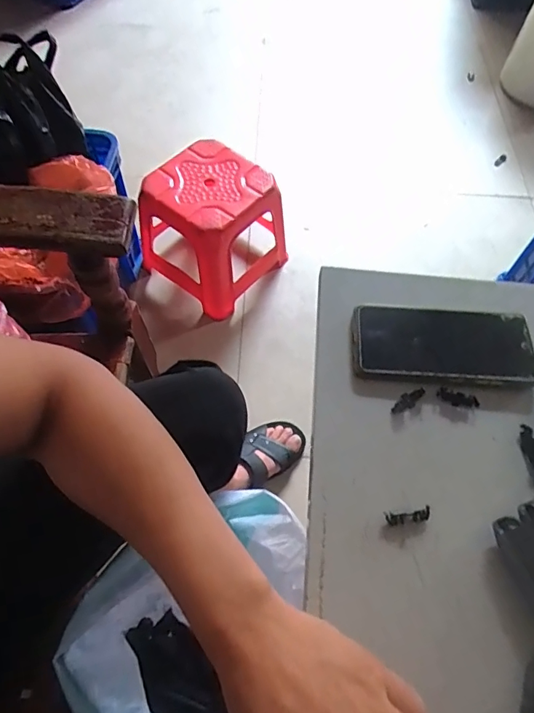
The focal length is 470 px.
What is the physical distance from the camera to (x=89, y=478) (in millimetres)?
354

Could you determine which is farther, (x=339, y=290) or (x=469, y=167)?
(x=469, y=167)

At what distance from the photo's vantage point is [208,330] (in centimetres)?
105.9

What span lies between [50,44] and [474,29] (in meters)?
1.535

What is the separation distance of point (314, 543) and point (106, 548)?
0.332 meters

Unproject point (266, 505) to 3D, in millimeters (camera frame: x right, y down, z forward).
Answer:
(-1, 165, 522)

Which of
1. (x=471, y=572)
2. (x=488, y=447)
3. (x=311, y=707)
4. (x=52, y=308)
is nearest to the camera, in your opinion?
(x=311, y=707)

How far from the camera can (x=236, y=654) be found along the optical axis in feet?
0.932

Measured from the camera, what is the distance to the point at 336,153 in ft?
4.307

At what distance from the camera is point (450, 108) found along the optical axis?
4.856 ft

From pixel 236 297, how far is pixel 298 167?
45.9cm

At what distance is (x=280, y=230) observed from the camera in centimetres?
104.5

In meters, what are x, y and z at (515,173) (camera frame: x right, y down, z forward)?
(0.705, -0.519, 1.335)

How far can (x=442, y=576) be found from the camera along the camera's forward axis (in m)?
0.351

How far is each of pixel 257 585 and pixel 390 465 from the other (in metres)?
0.146

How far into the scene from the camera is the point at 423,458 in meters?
0.391

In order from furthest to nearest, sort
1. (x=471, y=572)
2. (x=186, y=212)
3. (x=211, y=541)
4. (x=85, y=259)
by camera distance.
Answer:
(x=186, y=212), (x=85, y=259), (x=471, y=572), (x=211, y=541)

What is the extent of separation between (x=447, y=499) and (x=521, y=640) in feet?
0.331

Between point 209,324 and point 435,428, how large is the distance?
0.727 meters

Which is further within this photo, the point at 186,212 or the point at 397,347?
the point at 186,212

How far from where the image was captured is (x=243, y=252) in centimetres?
116.9

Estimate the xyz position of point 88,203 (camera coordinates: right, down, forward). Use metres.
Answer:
(-0.213, -0.183, 0.556)

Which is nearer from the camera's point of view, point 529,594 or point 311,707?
point 311,707
